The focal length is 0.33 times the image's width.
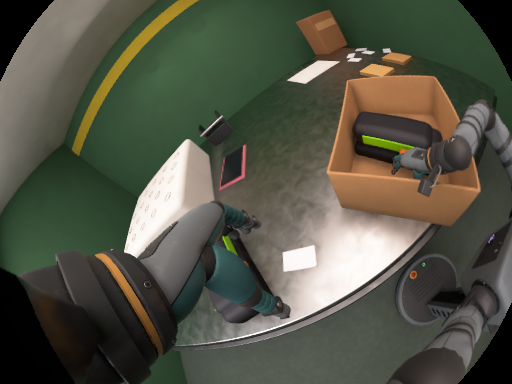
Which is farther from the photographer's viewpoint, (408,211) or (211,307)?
(211,307)

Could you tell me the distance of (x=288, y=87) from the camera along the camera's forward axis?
1.397 metres

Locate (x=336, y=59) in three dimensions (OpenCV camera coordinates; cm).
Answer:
(83.1, -136.7, 121.0)

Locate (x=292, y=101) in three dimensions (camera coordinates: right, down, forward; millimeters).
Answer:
(293, -727, 1194)

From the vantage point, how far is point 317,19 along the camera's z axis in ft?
3.450

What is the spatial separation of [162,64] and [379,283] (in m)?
2.810

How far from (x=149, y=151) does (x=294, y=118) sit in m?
2.288

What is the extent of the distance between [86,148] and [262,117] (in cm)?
293.0

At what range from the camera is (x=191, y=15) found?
3.847 feet

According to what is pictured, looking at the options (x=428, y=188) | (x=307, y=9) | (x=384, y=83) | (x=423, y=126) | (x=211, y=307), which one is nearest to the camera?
(x=428, y=188)

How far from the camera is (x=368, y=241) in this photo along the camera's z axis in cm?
44.5

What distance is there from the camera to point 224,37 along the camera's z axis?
152.6 cm

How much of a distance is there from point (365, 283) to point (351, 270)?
0.218 ft

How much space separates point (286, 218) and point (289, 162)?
316mm

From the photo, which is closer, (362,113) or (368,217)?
(368,217)

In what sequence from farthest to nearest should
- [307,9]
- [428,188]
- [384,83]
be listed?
[307,9] → [384,83] → [428,188]

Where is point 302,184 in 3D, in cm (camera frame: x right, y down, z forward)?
(20.9, -3.4, 73.5)

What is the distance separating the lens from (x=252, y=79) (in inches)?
80.11

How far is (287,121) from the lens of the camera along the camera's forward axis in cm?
107.6

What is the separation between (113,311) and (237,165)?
1.097m

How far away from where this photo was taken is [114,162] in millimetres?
2094

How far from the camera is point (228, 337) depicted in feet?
1.707

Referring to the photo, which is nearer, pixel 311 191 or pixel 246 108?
pixel 311 191
